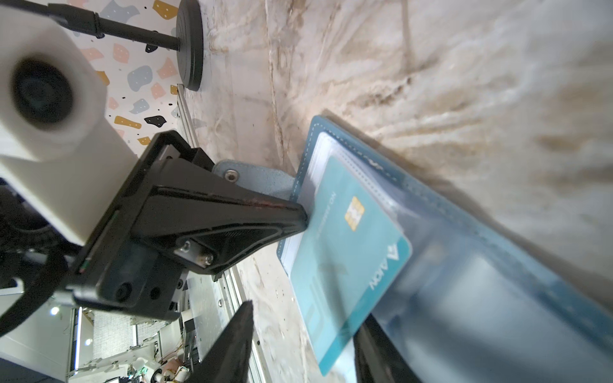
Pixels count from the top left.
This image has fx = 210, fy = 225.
claw alignment to the black stand located at (191,43) (cm; count right and down as positive): [-15.1, -12.3]
TCP to the black stand located at (191,43) along tool axis (cm): 27.4
the pale teal credit card located at (334,265) fingertip range (cm): 2.4
